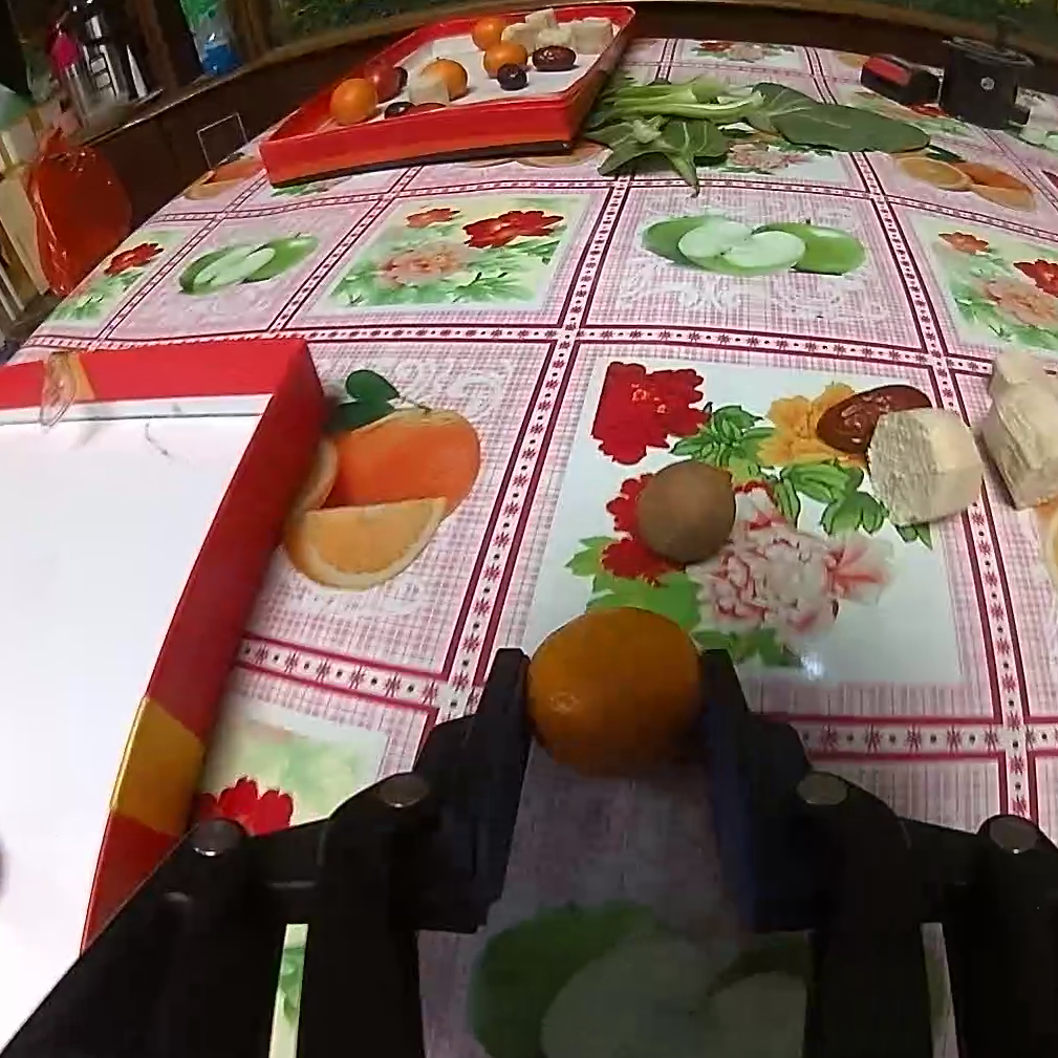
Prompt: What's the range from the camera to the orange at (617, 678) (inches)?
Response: Depth: 4.0 inches.

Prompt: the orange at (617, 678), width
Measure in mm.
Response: I'd say 29 millimetres.

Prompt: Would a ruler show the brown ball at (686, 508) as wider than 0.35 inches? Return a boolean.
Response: true

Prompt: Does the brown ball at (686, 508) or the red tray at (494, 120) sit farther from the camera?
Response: The red tray, it's more distant.

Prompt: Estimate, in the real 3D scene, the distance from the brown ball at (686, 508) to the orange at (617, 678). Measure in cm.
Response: 4.1 centimetres or so.

